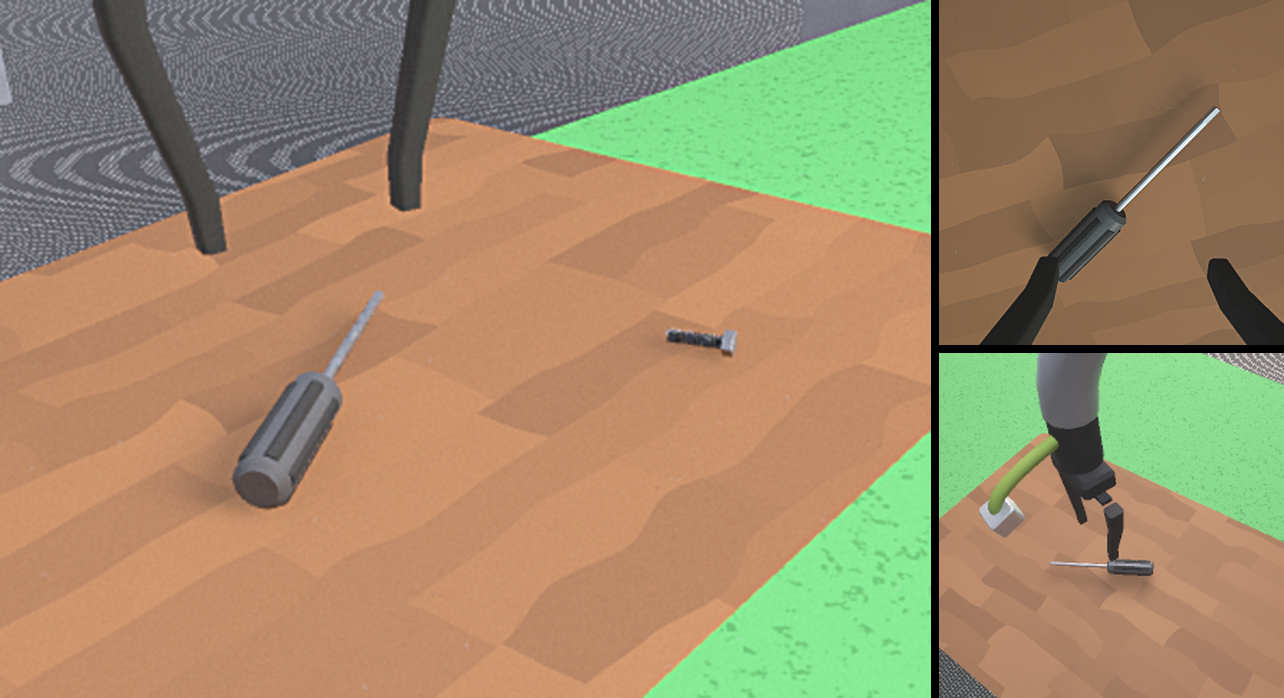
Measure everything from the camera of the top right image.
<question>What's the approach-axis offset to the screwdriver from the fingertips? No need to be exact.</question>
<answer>Roughly 57 mm.</answer>
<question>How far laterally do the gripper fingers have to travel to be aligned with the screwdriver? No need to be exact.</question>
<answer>Something like 9 mm left.</answer>
